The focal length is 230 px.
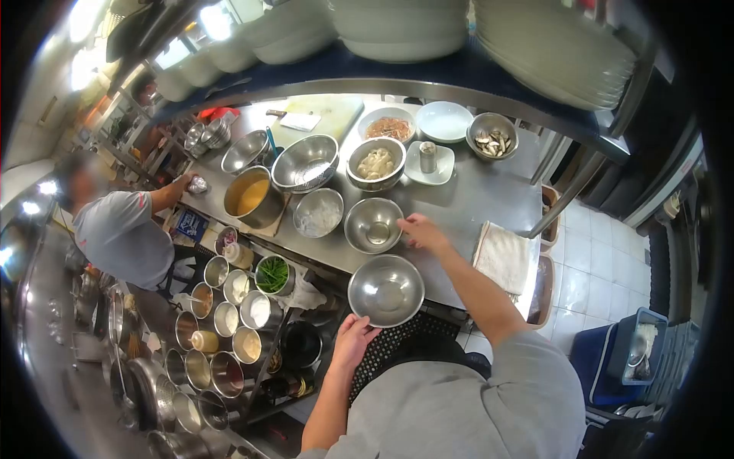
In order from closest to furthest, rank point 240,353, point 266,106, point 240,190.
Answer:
1. point 240,353
2. point 240,190
3. point 266,106

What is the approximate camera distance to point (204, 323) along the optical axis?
67.9 cm

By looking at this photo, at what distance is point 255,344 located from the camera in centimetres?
67.4

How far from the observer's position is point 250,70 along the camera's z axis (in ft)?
1.470

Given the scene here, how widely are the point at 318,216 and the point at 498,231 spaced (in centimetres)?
53.0

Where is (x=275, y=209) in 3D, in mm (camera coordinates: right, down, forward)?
(-270, -75, 757)

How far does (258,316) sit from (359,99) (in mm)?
944

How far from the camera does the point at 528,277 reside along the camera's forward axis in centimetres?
49.1

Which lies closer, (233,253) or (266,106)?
(233,253)

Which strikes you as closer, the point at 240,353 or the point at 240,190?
the point at 240,353

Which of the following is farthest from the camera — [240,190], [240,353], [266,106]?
[266,106]

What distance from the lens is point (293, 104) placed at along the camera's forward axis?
1.025m

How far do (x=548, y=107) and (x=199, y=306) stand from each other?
4.376ft

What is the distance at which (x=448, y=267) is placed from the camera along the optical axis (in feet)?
1.444

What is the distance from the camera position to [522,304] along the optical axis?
0.477 meters

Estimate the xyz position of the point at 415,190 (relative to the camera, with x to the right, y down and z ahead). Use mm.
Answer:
(189, -130, 718)

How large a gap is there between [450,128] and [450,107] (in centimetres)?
9.6

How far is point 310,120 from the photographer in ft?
2.945

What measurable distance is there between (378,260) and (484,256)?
0.282 m

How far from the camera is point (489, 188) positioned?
615 millimetres

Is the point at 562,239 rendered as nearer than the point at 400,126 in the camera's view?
No

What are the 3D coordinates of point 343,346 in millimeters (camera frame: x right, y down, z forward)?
(-24, 234, 438)

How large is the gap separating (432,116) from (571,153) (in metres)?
1.191
